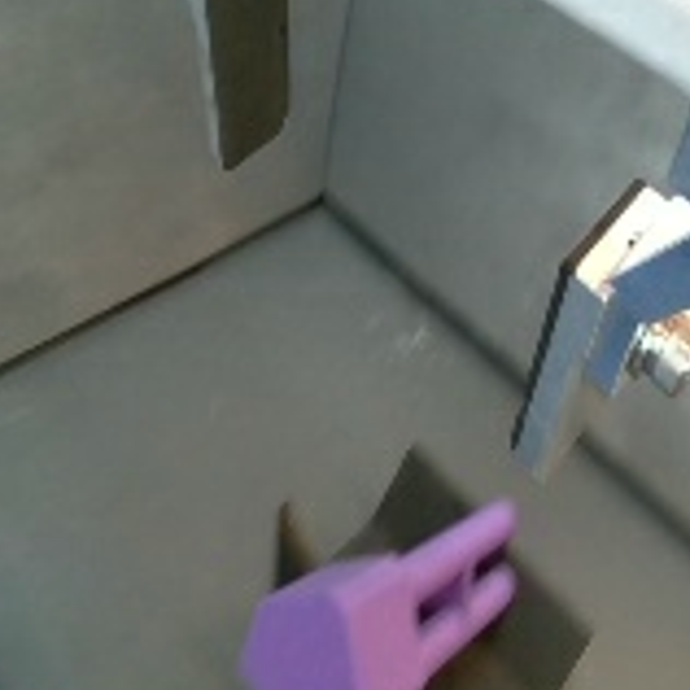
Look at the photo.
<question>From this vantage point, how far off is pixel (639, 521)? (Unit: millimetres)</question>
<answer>About 423 millimetres from the camera.</answer>
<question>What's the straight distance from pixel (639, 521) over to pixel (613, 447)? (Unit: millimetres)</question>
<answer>Somewhere around 39 millimetres.</answer>
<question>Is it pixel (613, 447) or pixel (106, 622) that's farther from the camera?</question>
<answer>The more distant is pixel (613, 447).</answer>
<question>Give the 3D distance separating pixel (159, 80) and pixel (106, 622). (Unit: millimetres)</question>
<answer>approx 289 millimetres</answer>
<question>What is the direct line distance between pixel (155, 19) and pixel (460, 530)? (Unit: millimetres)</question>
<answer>353 millimetres</answer>
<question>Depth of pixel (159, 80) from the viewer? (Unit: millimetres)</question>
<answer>Roughly 490 millimetres from the viewpoint.</answer>
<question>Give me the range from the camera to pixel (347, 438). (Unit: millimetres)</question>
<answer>I'd say 432 millimetres.</answer>
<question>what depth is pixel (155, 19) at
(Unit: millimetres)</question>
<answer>It's about 491 millimetres away.</answer>
